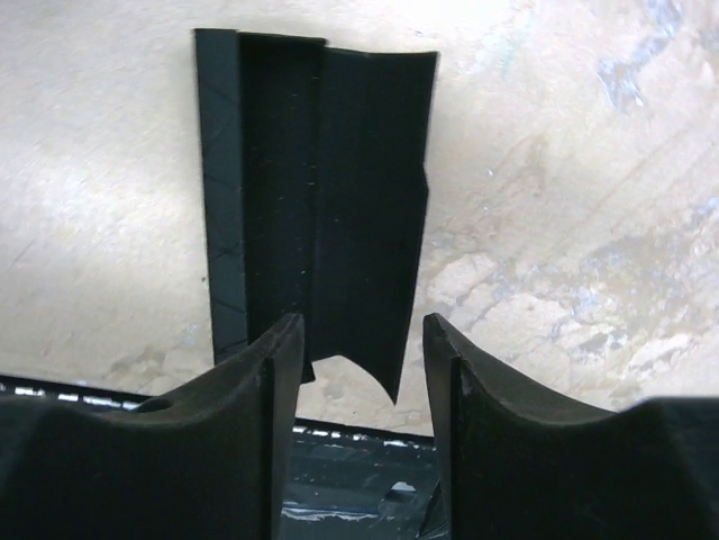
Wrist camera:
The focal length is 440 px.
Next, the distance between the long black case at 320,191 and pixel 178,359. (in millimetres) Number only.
122
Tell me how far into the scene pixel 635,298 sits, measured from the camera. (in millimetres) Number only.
300
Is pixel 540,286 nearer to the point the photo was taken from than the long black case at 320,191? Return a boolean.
False
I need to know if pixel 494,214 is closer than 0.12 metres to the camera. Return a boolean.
False
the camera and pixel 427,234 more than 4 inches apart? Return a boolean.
True
